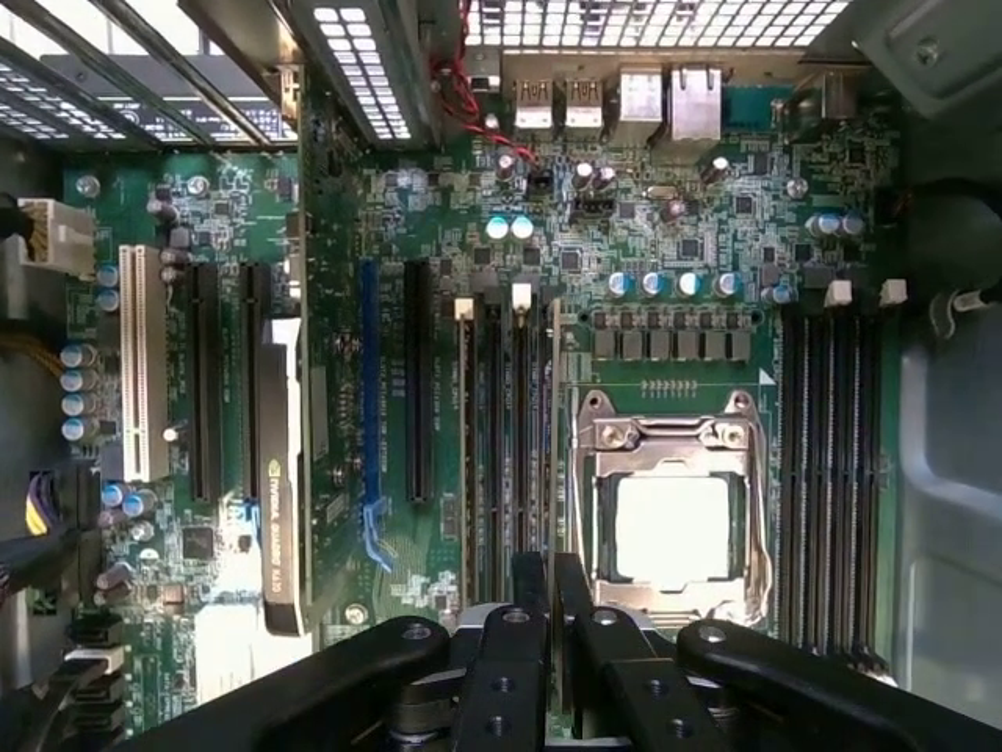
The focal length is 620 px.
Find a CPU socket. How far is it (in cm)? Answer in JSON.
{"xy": [669, 486], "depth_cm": 23.2}
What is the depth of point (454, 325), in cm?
23.6
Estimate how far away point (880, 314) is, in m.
0.23
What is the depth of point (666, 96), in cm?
20.8
